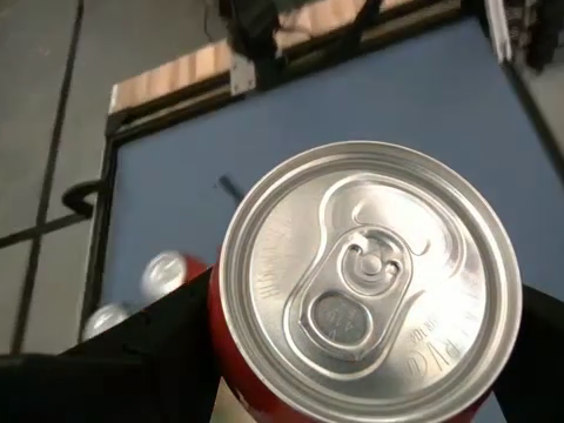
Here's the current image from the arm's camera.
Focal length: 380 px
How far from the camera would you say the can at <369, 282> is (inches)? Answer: Approx. 2.7 in
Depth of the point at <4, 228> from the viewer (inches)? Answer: Approx. 83.6 in
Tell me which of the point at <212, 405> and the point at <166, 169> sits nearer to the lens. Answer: The point at <212, 405>
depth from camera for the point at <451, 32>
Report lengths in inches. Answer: Approx. 25.1 in
